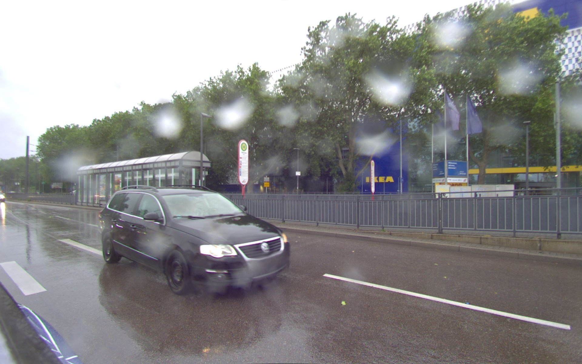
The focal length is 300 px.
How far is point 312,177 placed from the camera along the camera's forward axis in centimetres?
4899

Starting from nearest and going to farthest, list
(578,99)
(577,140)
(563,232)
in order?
(563,232) < (577,140) < (578,99)

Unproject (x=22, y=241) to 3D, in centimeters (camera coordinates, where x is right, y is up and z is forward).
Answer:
(-763, -170, 875)

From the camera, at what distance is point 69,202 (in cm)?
2669

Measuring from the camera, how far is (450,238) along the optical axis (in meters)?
6.94

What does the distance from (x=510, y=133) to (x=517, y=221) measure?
95.6 feet

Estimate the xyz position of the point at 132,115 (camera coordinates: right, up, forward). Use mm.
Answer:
(-32957, 13601, 64533)

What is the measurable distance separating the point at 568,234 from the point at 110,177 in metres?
23.0

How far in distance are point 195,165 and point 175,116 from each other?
25.8 m

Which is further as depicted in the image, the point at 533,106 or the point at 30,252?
the point at 533,106

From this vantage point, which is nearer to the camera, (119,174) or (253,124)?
(119,174)

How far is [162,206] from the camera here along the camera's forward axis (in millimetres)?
7038

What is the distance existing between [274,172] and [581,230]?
5945 centimetres

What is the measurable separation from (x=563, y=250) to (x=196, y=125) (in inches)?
1521

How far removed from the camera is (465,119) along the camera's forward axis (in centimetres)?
3653

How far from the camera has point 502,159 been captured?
154 ft

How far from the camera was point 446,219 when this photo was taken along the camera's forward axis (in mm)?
7049

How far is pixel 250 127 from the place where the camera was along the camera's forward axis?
40922mm

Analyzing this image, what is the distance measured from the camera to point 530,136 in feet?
90.8

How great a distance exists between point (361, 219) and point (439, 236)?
2062 mm

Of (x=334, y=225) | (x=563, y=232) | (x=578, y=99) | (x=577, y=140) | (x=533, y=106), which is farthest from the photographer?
(x=578, y=99)

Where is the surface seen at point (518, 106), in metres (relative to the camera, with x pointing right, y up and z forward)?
(20.78, 6.53, 27.09)

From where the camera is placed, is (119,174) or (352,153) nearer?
(119,174)
